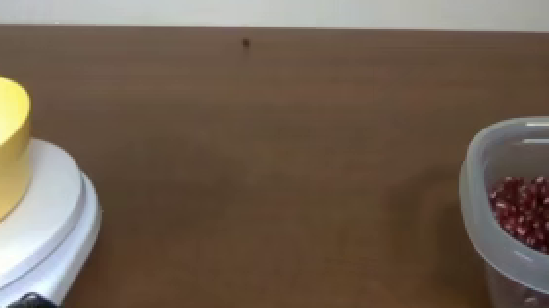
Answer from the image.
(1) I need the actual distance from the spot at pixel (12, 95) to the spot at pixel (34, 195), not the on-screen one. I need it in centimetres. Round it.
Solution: 6
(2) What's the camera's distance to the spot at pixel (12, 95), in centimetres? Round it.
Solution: 37
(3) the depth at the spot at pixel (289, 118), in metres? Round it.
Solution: 0.48
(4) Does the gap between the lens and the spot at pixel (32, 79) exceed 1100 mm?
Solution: No.
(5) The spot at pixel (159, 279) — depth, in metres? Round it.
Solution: 0.36
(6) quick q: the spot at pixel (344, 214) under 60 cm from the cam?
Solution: Yes.
